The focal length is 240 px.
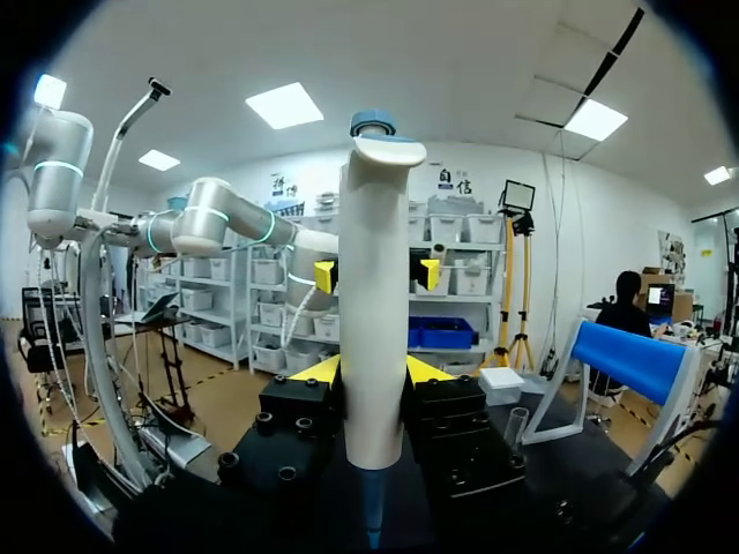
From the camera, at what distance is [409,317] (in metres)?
2.404

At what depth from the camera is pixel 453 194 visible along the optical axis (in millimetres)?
2387

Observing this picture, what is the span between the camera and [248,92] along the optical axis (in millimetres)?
1539

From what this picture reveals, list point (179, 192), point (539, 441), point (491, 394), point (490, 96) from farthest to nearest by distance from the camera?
1. point (179, 192)
2. point (490, 96)
3. point (491, 394)
4. point (539, 441)

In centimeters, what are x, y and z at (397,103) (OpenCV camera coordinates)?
(21.1, -150.7, 183.3)

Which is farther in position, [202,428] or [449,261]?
[449,261]

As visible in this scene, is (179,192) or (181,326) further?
(179,192)

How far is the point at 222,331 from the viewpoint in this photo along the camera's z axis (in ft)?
8.264

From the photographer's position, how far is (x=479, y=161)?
234.4cm

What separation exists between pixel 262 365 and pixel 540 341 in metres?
2.942

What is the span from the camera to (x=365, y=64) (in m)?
1.341

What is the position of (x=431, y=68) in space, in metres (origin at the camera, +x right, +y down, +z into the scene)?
(0.428, -1.515, 1.337)

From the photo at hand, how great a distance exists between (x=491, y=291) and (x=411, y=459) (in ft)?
6.952

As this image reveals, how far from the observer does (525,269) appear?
1.817 m

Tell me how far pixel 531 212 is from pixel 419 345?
1863 mm

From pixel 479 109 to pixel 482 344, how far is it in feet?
6.933

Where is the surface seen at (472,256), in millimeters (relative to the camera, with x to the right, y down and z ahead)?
(848, -111, 1985)

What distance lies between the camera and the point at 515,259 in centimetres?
219.7

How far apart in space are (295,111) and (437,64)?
1359 millimetres

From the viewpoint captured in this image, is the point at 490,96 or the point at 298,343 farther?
the point at 298,343

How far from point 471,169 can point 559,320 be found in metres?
1.958

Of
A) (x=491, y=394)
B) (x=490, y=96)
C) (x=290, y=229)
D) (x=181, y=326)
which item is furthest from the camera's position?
(x=181, y=326)

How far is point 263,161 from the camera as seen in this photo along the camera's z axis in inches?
112.83
